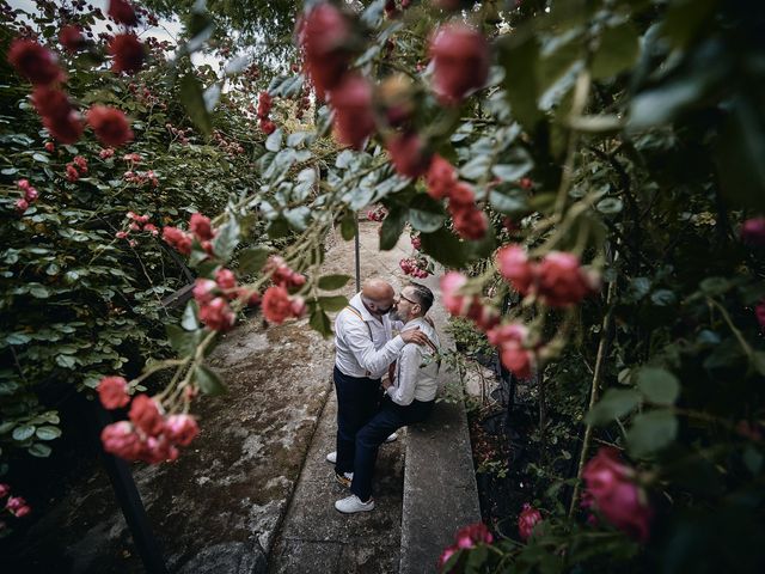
Distance of the bald man at (362, 365) from the lens (m)? Digits only.
2.53
Could you estimate how far the dark trousers at (379, 435) is from the camera (m)? Digits only.
2.69
Which is closest to the camera between the embracing couple at (367, 379) and the surface at (269, 451)?
embracing couple at (367, 379)
Work out which of the surface at (65, 356) and the man with short hair at (397, 396) is closer to the camera.
surface at (65, 356)
Is the surface at (6, 266) more than 3m from where the picture was taken?
no
depth of the surface at (674, 304)
Measure in m. Digits only.
1.12
